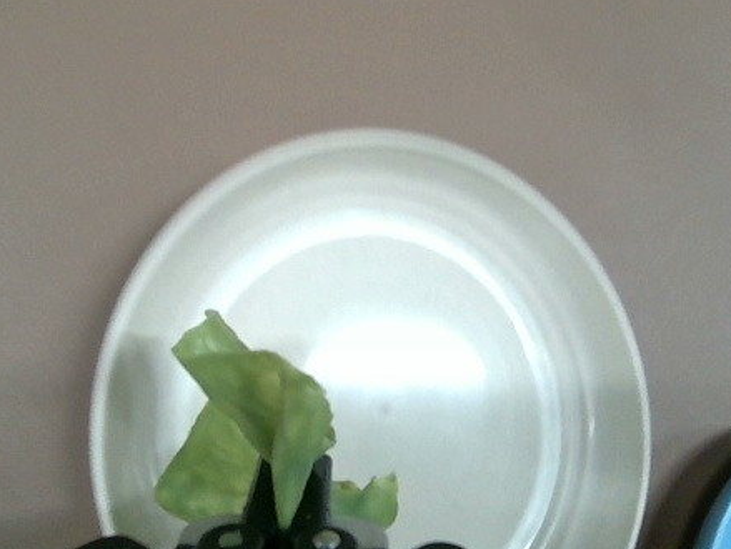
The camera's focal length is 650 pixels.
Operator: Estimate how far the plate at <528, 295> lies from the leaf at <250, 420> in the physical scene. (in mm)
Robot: Close to 139 millimeters.
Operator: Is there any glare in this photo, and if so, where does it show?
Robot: Yes, a bright patch of glare shows on the shiny inner surface of the plate.
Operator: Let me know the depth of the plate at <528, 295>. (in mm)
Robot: I'd estimate 253 millimeters.
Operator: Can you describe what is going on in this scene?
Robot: A gripper with dark jaws is holding a piece of green, lettuce-like leaf over a round white plate. The plate rests on a plain greyish-brown surface. Part of a blue object is just visible at the lower right edge.
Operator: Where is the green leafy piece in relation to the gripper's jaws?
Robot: It is held between the dark jaws of the gripper.
